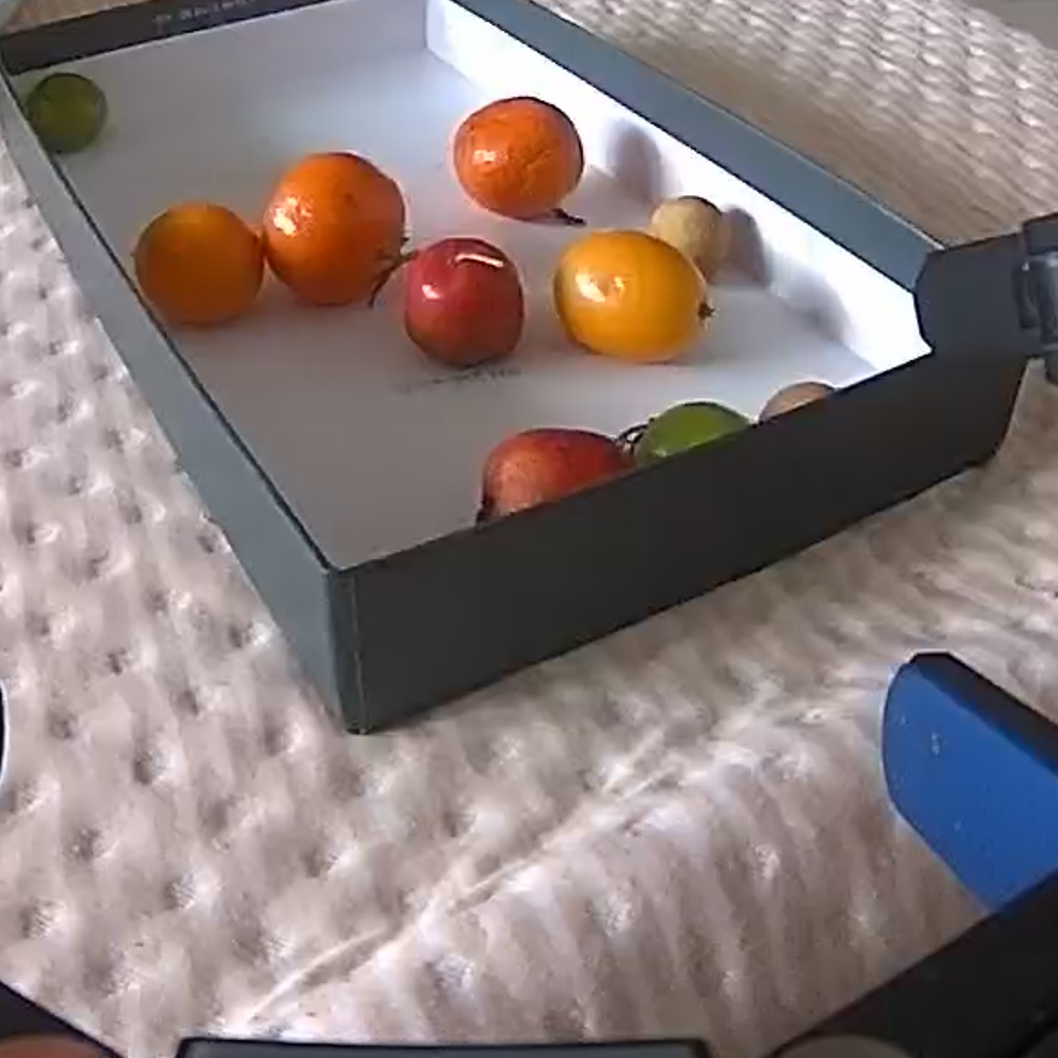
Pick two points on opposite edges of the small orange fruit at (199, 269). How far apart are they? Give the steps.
Real size: about 3.2 cm
Edge pixels: (199, 203), (199, 326)
Size in the image = 326 - 203 = 123 px
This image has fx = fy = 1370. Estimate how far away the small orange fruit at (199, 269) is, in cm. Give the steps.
Distance = focal length * real size / size in the image = 1370 * 3.2 / 123 = 35.6 cm
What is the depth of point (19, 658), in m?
0.264
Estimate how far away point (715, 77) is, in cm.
50.8
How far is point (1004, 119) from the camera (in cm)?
47.6
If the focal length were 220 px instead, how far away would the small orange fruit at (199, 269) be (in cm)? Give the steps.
Distance = focal length * real size / size in the image = 220 * 3.2 / 123 = 5.7 cm
